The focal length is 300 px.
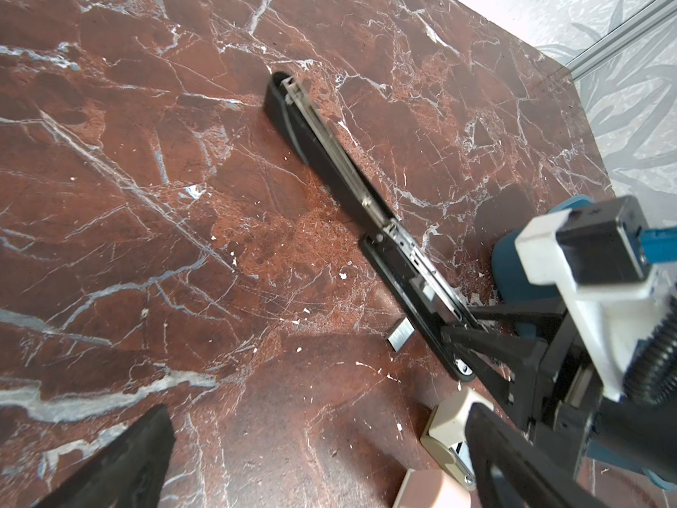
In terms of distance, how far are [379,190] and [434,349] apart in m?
0.142

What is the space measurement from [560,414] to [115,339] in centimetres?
24.5

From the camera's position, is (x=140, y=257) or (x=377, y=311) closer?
(x=140, y=257)

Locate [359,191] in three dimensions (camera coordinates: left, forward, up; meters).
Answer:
(-0.016, 0.239, 0.047)

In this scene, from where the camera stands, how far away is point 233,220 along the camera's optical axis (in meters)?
0.205

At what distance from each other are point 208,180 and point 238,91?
0.268ft

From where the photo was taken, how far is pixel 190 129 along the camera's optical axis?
206mm

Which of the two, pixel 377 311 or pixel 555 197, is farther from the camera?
pixel 555 197

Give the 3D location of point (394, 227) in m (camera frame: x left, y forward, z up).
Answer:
(-0.046, 0.252, 0.020)

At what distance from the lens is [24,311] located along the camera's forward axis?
138 millimetres

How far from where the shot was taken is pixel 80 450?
0.137 meters

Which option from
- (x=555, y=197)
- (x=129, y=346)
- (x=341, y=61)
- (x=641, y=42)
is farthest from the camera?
(x=641, y=42)

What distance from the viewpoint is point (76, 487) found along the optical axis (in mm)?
60

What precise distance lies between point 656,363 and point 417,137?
26.0 centimetres

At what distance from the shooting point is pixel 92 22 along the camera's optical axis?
0.190 meters

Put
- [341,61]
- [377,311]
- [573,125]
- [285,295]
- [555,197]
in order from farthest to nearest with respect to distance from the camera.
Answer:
[573,125] → [555,197] → [341,61] → [377,311] → [285,295]

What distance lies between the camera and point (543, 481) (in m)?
0.067

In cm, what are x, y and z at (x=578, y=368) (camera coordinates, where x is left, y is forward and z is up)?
(-13.9, 18.4, -6.2)

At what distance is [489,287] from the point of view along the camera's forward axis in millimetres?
330

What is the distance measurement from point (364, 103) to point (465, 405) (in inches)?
10.43

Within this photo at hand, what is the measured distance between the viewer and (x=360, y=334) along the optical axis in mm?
235

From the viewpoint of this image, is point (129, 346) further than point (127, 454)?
Yes

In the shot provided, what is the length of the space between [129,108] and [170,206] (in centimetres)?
6.9
